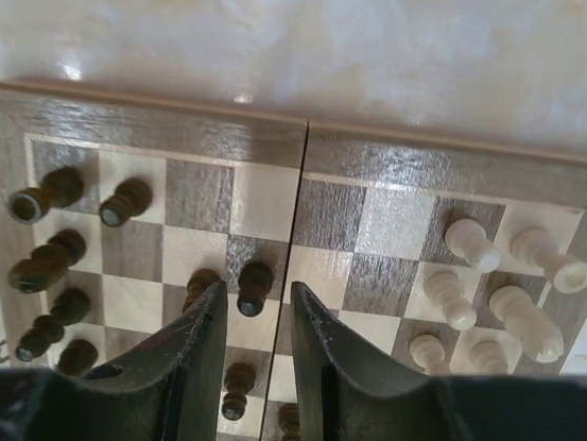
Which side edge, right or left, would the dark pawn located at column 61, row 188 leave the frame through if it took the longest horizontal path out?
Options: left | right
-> right
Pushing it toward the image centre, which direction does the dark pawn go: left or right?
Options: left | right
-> right
